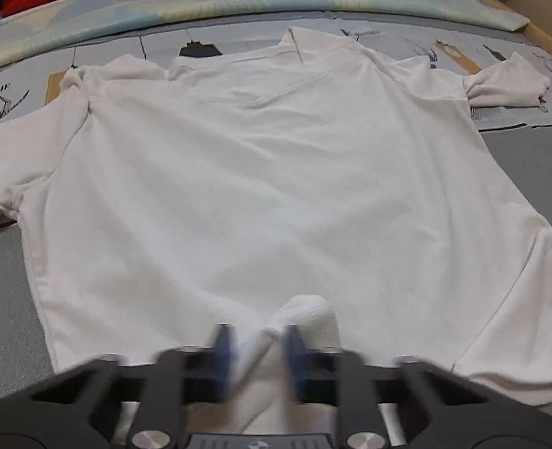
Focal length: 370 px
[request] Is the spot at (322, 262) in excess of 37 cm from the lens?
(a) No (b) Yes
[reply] a
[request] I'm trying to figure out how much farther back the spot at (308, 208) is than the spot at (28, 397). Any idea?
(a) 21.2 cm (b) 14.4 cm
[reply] a
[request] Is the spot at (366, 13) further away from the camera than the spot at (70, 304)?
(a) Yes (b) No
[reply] a
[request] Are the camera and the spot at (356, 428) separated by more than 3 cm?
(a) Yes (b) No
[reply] a
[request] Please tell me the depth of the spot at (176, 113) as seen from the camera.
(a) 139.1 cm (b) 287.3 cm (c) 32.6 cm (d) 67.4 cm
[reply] c
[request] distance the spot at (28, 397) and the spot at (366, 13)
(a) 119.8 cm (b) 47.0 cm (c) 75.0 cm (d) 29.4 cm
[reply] c
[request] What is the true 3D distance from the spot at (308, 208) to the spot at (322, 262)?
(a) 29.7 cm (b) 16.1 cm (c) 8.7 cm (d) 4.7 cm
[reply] d
